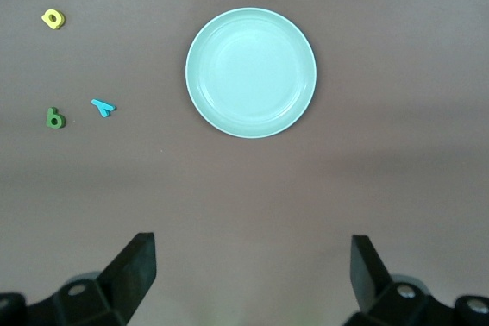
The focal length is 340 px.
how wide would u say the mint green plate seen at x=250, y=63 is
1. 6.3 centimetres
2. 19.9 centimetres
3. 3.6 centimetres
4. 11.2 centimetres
2
